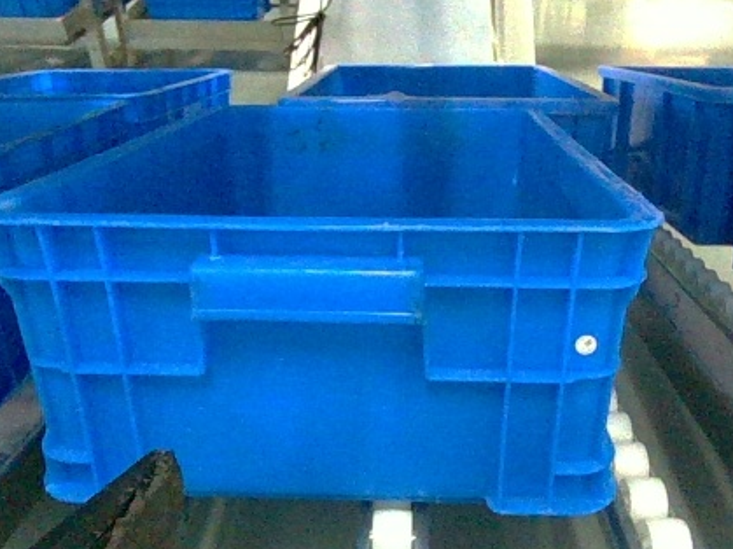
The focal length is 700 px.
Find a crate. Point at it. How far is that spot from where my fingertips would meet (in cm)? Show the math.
Where the fingertips would meet: pixel (462, 479), depth ≈ 10.1 cm
Crate: pixel (324, 303), depth ≈ 30.9 cm
Forward = object depth - fingertip depth = 30.9 - 10.1 = 20.8 cm
Right of the fingertips ≈ -4.2 cm
Down from the fingertips ≈ -3.1 cm
Total distance = √(forward² + right² + down²) = √(20.8² + (-4.2)² + (-3.1)²) = 21.4 cm
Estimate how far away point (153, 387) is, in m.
0.351
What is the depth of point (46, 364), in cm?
34.6
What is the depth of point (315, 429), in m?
0.359
